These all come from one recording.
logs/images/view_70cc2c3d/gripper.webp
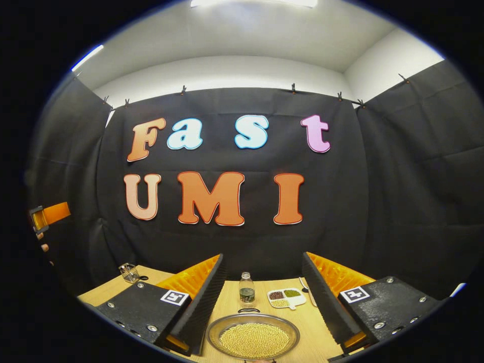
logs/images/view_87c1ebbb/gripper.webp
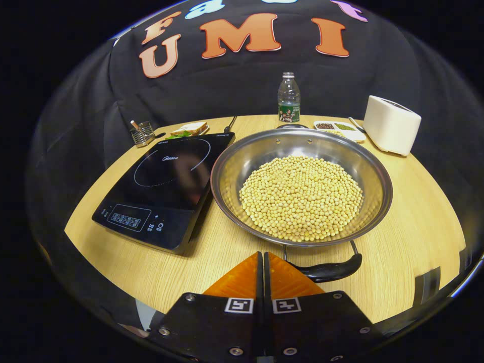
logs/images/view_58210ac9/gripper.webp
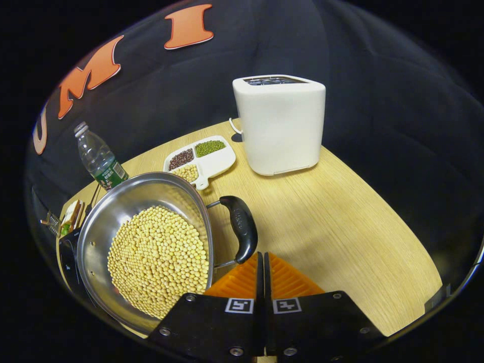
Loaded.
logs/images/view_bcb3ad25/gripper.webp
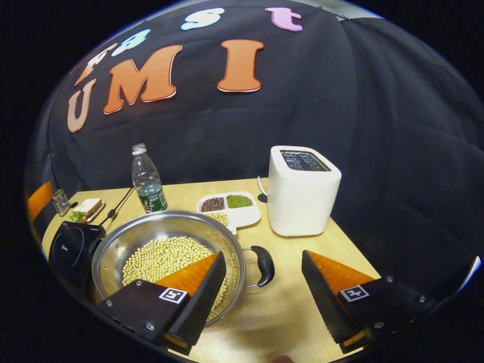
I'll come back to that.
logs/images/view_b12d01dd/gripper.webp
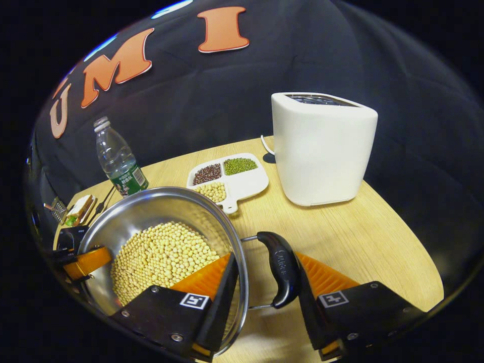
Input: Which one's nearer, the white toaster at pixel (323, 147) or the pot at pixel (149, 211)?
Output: The white toaster
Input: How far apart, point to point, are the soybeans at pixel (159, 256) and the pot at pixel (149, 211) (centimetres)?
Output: 7.7 cm
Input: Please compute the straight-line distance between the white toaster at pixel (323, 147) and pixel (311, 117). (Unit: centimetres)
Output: 3.9 cm
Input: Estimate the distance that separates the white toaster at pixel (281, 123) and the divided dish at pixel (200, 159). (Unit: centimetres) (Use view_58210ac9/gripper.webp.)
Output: 18.8 cm
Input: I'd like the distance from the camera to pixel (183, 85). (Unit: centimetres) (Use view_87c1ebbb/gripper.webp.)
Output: 59.1 cm
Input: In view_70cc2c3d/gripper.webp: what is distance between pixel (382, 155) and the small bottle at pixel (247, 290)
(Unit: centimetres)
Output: 108.0 cm
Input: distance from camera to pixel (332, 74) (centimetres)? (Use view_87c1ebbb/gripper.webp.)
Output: 45.5 cm
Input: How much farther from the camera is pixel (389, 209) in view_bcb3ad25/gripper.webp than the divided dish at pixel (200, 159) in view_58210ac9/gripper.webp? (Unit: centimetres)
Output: 12.0 cm
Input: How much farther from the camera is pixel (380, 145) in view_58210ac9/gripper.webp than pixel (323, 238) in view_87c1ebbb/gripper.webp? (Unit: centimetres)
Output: 25.7 cm
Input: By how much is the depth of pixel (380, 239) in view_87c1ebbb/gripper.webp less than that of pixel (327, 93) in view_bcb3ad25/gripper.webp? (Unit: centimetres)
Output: 35.9 cm
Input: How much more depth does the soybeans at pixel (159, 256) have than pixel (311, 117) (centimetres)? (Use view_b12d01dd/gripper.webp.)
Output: 4.4 cm
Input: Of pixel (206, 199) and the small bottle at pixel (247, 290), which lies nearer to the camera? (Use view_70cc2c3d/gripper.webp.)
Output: The small bottle at pixel (247, 290)
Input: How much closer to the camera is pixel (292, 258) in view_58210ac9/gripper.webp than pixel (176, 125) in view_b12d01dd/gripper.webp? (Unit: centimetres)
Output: 31.1 cm
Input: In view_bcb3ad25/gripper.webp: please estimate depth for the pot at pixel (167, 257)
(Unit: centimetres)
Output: 24.2 cm
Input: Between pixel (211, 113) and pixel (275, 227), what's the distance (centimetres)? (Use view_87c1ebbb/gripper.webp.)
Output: 69.1 cm
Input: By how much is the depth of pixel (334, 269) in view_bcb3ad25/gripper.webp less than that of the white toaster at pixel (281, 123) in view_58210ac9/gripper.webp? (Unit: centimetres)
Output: 9.0 cm
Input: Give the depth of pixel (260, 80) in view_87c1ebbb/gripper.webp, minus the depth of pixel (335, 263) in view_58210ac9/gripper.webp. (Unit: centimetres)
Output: 41.9 cm
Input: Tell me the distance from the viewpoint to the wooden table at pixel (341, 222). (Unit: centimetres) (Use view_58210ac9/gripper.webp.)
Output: 16.6 cm
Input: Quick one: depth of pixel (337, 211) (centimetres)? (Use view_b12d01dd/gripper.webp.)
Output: 19.7 cm
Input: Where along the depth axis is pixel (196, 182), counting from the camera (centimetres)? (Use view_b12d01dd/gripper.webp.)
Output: 31.6 cm
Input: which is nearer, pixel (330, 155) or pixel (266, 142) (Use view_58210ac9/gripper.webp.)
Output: Pixel (266, 142)
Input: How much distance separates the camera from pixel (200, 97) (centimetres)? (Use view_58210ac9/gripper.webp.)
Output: 44.6 cm
